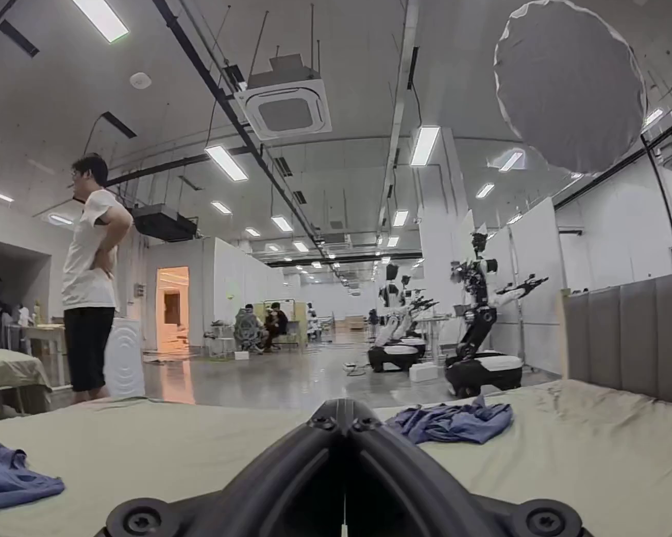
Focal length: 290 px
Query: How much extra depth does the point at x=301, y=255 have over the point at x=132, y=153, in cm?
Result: 238 centimeters
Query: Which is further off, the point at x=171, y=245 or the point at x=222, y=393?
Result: The point at x=171, y=245
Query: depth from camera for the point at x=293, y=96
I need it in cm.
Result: 301 centimeters
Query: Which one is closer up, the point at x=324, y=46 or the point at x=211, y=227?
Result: The point at x=324, y=46
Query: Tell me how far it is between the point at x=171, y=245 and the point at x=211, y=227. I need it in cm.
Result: 123 centimeters
